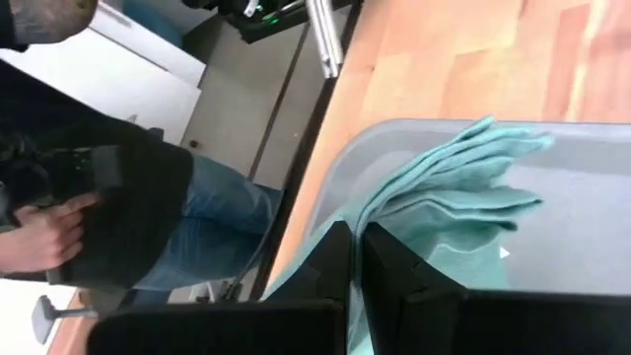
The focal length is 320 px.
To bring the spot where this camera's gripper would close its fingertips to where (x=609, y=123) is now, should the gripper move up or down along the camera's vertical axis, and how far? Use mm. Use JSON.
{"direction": "up", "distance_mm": 50}

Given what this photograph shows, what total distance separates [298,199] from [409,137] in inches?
5.49

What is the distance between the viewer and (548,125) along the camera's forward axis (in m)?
0.20

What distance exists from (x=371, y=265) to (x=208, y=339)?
0.166 ft

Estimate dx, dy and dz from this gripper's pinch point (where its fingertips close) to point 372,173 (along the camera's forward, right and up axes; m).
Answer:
(0.177, 0.035, 0.024)

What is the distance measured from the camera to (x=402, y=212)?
0.370 feet

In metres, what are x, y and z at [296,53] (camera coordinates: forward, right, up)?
(2.104, -0.163, 0.825)

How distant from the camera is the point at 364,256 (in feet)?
0.28

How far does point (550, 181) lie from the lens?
19.1 cm

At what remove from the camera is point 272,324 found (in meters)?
0.04

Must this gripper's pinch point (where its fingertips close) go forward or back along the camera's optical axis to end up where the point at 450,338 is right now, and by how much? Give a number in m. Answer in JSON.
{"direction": "back", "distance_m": 0.067}

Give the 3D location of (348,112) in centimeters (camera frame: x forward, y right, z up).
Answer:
(33.7, 2.9, 7.0)

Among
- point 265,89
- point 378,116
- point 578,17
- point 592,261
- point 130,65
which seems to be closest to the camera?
point 592,261

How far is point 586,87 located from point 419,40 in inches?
5.82

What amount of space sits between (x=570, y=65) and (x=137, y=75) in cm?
320.7

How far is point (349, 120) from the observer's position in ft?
1.09

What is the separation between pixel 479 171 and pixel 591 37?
17.5 cm

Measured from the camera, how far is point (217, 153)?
7.989 ft

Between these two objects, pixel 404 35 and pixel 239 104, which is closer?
pixel 404 35

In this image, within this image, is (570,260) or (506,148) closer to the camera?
(506,148)

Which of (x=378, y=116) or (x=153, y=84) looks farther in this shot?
(x=153, y=84)

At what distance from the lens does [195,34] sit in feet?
11.63

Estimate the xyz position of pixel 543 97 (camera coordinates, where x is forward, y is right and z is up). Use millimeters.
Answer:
(211, 148, 55)

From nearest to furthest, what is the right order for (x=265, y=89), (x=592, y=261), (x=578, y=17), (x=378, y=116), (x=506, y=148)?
(x=506, y=148)
(x=592, y=261)
(x=578, y=17)
(x=378, y=116)
(x=265, y=89)

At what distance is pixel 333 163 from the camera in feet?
0.96

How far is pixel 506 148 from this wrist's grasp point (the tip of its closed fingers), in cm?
6.1

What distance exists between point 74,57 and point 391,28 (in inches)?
118.87
